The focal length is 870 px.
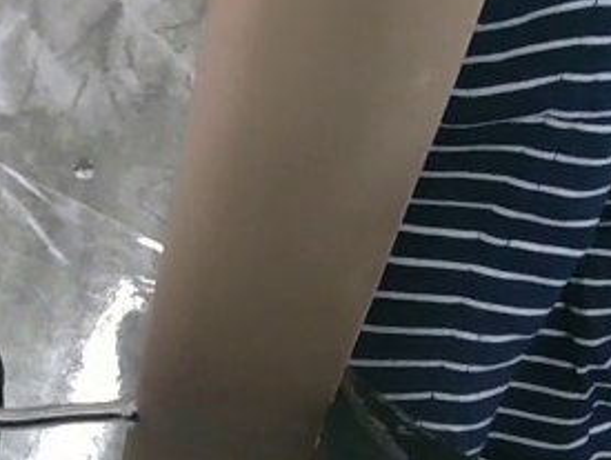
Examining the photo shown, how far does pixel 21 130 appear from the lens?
0.213m

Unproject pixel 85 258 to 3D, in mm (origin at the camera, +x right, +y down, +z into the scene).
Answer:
(-55, 7, 212)

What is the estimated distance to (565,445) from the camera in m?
0.206

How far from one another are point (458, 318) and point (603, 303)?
41mm

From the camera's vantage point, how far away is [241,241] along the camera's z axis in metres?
0.106

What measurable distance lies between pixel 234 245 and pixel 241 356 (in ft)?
0.055

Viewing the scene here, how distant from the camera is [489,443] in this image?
0.202 meters

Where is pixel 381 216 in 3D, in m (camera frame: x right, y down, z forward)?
(0.010, -0.002, 0.118)

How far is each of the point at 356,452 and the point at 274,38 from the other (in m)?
0.052

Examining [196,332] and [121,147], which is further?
[121,147]

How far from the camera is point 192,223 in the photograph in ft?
0.341

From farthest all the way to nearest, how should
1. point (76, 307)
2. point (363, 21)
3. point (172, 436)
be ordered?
point (76, 307)
point (172, 436)
point (363, 21)

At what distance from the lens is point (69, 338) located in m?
0.211

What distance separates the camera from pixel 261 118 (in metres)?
0.100

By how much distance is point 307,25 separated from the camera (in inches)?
3.68

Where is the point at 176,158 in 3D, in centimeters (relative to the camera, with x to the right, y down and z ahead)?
(-3.2, -1.8, 21.4)

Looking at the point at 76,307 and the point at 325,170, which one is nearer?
the point at 325,170

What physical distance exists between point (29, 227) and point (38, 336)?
27 millimetres

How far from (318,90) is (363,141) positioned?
11mm

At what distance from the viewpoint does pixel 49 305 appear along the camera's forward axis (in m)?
0.211

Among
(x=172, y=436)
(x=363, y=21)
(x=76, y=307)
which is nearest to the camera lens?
(x=363, y=21)

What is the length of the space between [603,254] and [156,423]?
124 mm

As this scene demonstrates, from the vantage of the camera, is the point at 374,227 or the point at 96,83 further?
the point at 96,83
